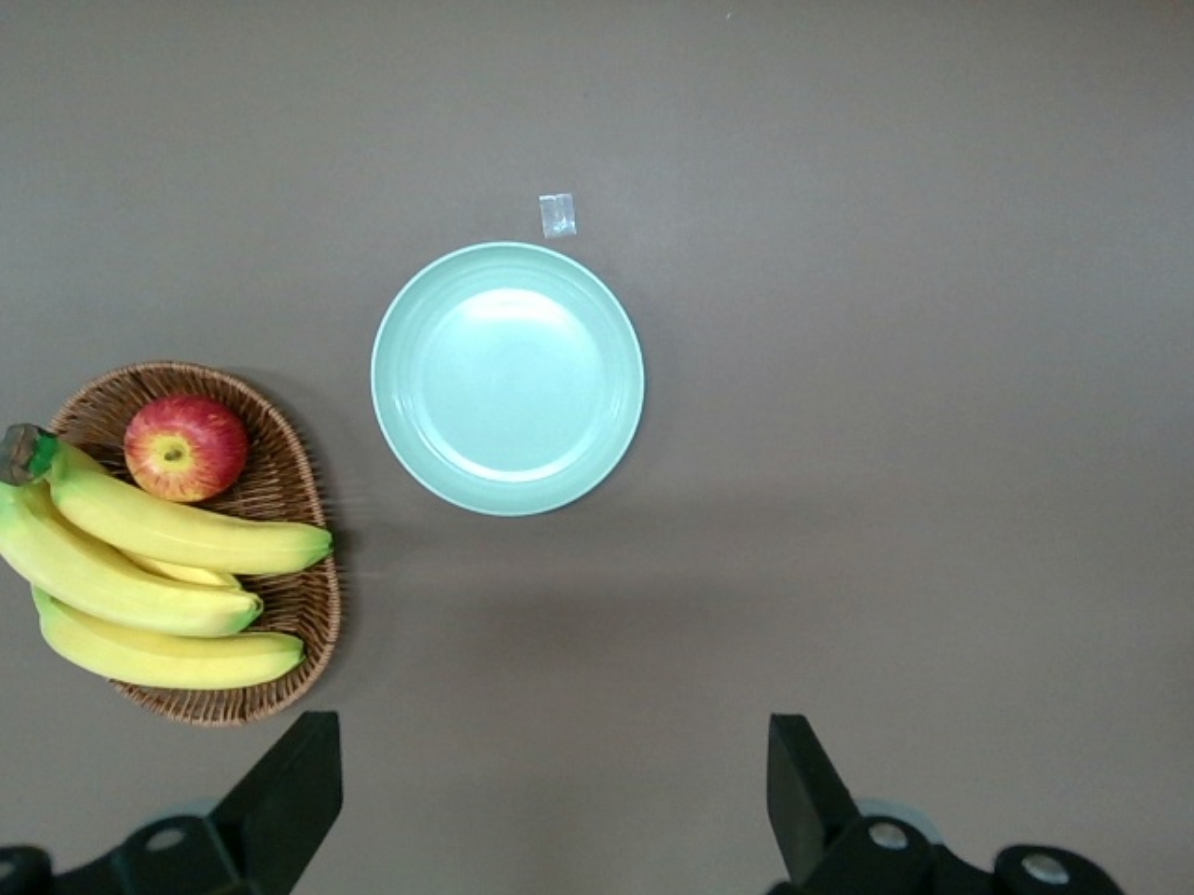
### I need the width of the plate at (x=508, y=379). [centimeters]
19.8 cm

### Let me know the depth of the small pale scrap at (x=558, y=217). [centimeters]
52.9 cm

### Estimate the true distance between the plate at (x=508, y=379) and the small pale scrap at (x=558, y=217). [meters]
0.125 m

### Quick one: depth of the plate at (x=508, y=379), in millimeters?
541 mm

